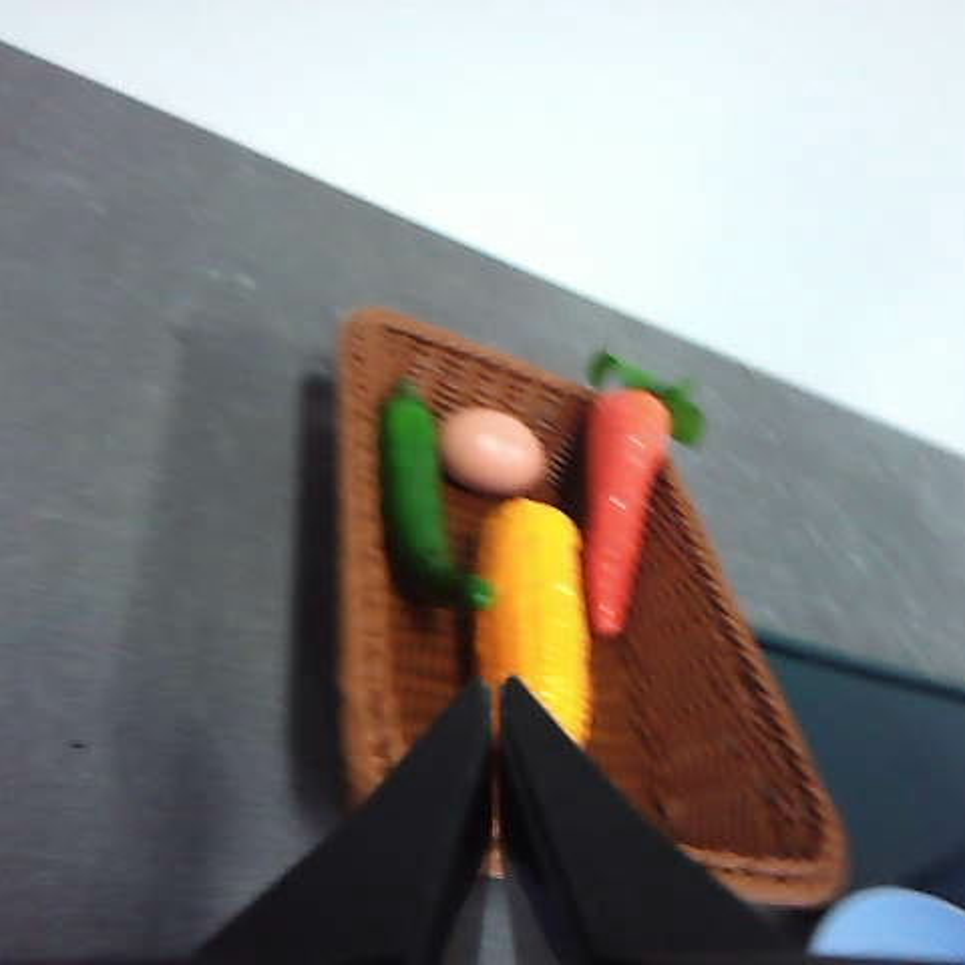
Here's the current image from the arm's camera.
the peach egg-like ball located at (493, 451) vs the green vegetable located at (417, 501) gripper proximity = green vegetable
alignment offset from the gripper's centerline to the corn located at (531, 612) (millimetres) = 13 to the right, then 103 down
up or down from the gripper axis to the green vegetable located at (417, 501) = down
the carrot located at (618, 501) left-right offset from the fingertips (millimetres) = 61 to the right
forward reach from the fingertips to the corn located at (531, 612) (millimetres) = 215
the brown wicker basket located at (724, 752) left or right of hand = right
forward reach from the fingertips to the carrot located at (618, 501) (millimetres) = 328
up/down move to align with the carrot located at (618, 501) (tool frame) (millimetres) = 101 down
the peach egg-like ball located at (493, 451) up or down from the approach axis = down
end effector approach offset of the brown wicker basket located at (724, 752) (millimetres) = 213
